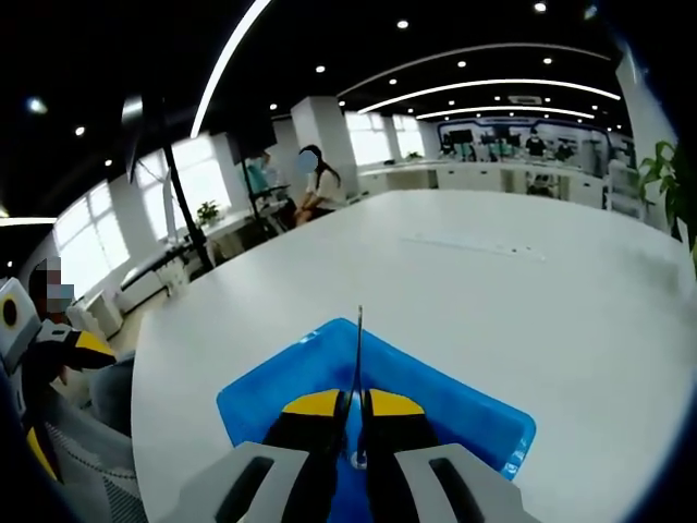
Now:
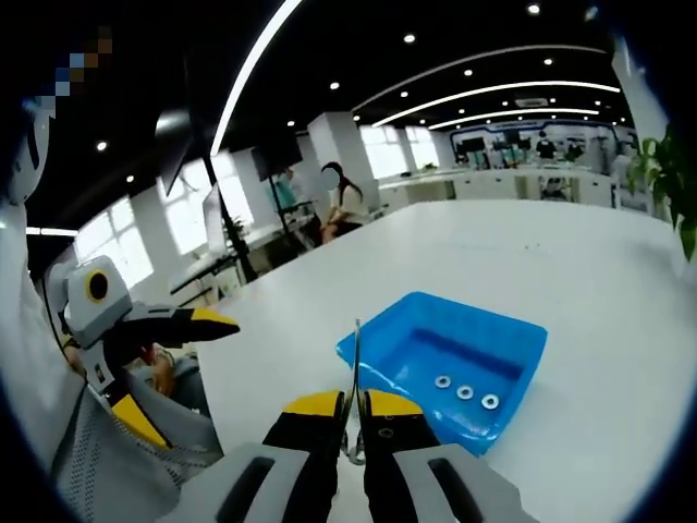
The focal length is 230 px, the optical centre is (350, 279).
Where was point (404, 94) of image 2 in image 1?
[393, 81]
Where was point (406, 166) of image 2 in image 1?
[390, 154]
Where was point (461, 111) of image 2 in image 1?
[451, 103]
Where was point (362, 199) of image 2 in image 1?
[339, 185]
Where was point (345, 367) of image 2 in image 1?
hidden
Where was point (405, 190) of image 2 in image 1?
[386, 177]
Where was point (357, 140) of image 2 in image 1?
[341, 125]
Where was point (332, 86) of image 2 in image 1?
[318, 69]
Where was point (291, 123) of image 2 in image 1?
[273, 106]
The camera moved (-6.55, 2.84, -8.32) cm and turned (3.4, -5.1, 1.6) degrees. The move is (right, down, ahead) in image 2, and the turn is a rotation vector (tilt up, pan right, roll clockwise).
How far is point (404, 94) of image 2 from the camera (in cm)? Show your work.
In image 1: (393, 81)
Lens distortion: too large to triangulate
Depth by eye: about 331.9 cm
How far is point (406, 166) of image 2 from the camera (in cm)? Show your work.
In image 1: (390, 154)
Lens distortion: too large to triangulate
Depth by eye: about 528.6 cm
